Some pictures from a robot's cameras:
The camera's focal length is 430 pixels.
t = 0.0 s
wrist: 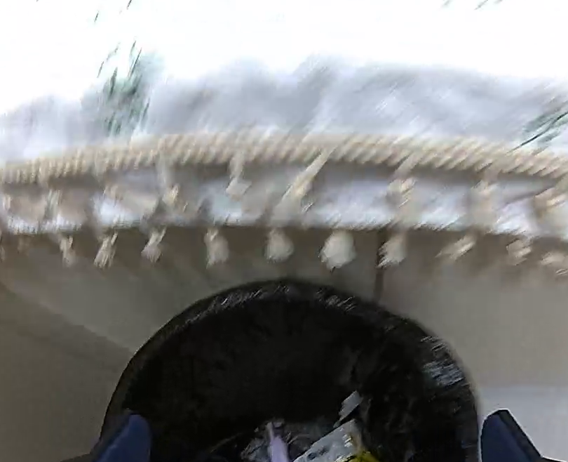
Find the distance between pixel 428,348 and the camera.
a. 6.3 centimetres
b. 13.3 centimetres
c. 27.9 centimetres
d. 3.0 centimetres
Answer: c
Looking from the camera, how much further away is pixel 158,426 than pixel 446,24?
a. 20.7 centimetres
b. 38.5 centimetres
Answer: a
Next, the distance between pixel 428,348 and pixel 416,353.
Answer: 0.9 centimetres
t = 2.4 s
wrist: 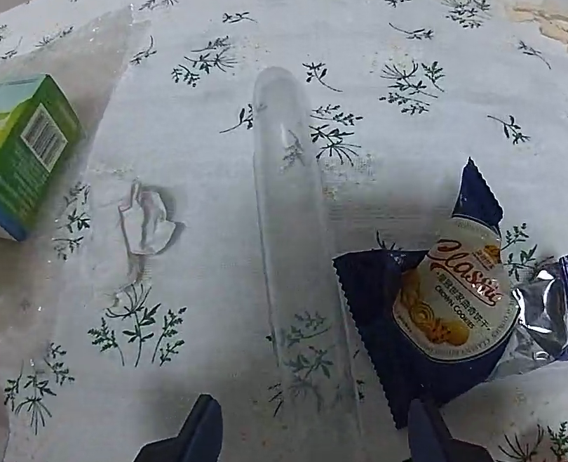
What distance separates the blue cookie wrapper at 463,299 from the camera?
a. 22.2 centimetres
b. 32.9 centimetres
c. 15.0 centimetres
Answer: c
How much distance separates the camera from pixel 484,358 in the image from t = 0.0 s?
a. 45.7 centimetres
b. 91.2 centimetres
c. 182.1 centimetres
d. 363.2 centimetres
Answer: a
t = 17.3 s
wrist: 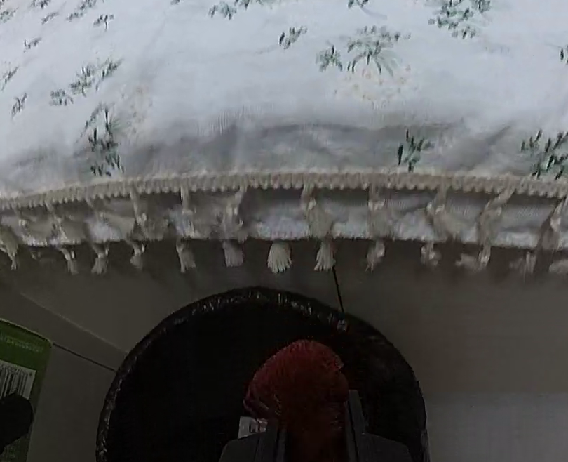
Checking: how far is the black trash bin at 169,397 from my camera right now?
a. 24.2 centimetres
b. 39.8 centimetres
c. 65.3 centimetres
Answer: b
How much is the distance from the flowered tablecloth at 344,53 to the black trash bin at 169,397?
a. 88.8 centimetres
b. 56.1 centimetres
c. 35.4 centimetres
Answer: c
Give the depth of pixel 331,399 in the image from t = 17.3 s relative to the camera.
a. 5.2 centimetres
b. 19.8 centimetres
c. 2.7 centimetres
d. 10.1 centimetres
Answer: d
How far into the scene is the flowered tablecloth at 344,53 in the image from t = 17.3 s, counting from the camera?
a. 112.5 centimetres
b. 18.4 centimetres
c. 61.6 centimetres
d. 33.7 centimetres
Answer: b
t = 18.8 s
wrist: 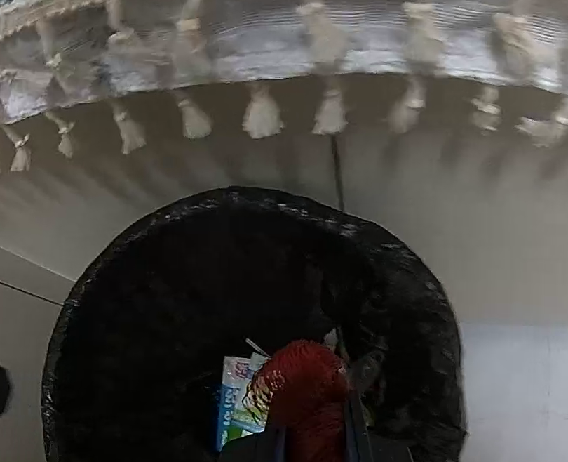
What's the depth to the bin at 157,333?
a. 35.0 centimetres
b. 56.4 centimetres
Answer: a
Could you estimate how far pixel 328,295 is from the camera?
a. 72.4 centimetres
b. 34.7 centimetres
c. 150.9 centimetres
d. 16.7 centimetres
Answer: b
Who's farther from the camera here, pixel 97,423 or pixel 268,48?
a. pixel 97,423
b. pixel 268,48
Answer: a
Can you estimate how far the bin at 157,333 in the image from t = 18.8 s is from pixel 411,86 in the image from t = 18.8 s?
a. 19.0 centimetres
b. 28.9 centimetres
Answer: b
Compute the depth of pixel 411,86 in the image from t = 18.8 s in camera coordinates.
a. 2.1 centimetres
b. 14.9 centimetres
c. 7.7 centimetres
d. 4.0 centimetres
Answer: b
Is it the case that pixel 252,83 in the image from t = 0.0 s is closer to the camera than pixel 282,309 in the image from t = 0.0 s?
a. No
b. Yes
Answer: b
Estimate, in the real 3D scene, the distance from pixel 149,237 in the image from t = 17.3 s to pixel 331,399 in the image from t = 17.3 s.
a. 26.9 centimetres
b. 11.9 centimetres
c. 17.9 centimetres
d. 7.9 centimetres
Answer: c
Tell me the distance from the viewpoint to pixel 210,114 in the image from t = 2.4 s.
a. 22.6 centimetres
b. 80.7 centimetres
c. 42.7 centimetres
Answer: a
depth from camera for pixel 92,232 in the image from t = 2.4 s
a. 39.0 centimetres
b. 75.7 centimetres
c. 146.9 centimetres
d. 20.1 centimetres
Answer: d
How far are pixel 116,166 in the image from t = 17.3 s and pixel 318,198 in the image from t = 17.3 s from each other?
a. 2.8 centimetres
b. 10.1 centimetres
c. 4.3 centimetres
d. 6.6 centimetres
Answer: b
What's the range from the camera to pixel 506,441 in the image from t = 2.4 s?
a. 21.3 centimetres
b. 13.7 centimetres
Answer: b
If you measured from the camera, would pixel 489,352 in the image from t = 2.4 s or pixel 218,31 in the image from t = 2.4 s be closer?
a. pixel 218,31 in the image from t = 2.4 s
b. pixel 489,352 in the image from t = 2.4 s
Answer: b
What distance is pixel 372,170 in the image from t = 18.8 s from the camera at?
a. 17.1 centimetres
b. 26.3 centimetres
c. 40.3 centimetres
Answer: b
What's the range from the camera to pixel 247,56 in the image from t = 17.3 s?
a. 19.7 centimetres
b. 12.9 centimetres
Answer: a
